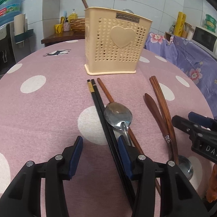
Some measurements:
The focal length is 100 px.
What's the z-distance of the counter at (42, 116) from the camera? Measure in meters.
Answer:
0.140 meters.
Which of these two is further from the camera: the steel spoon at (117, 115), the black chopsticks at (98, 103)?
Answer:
The black chopsticks.
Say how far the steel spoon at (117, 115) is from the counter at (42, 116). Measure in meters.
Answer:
0.120 meters.
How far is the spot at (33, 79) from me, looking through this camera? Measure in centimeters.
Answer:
20.0 centimeters.
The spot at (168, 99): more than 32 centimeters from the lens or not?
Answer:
No.
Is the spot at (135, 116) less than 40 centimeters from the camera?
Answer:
Yes.
